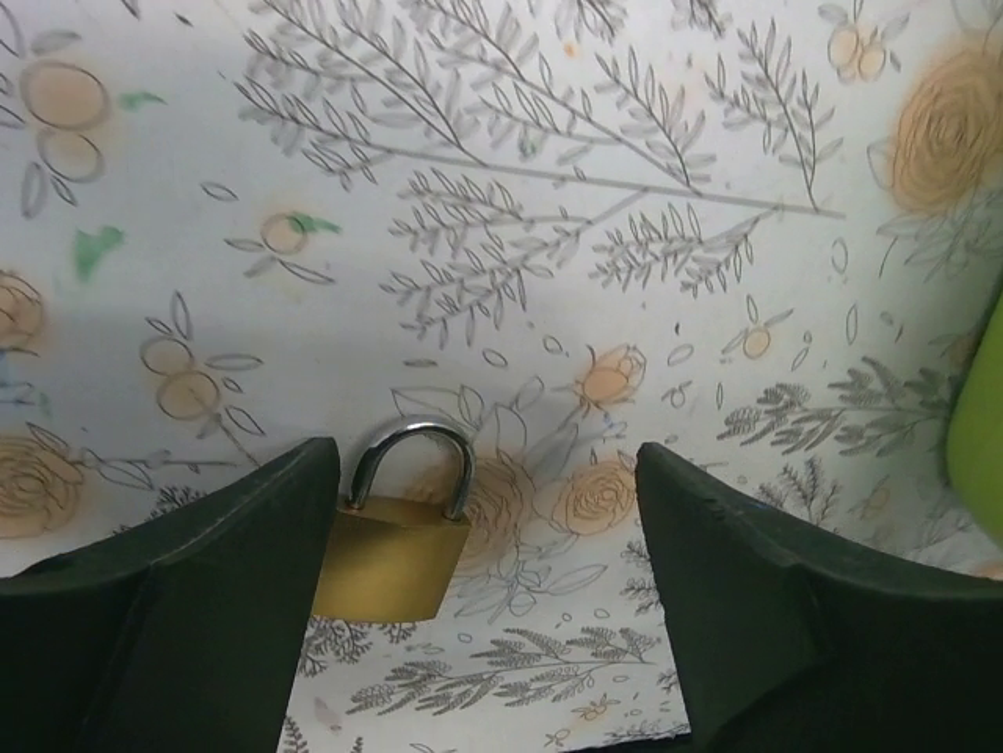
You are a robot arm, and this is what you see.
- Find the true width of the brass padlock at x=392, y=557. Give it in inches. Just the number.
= 1.4
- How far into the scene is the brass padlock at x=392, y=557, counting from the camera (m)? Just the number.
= 0.157
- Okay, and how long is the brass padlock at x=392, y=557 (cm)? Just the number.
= 5.7
